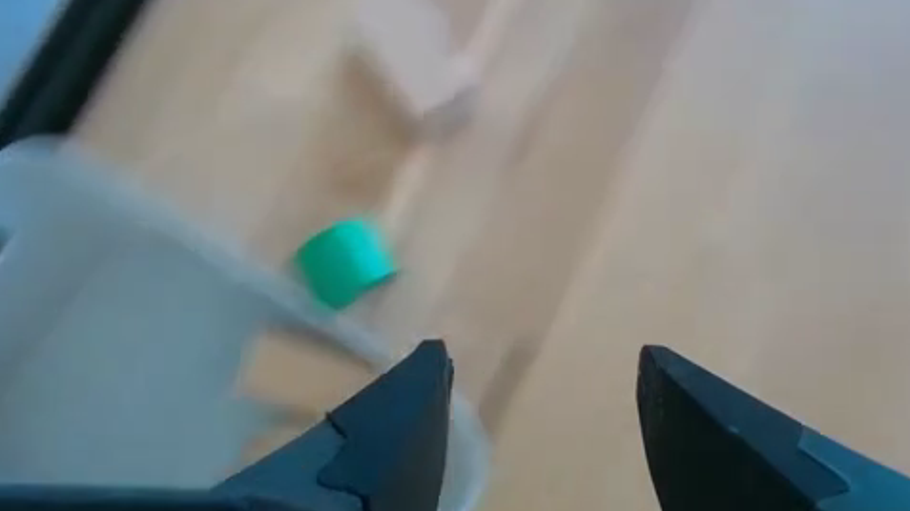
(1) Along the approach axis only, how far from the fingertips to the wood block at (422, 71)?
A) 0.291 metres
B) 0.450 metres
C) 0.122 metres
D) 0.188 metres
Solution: D
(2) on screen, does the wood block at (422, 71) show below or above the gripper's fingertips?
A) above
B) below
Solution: A
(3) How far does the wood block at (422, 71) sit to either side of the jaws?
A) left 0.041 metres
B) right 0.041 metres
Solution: A
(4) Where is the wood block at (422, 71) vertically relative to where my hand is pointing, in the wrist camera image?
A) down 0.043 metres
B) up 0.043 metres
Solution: B
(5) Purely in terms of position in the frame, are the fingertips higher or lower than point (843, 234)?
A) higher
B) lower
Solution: B
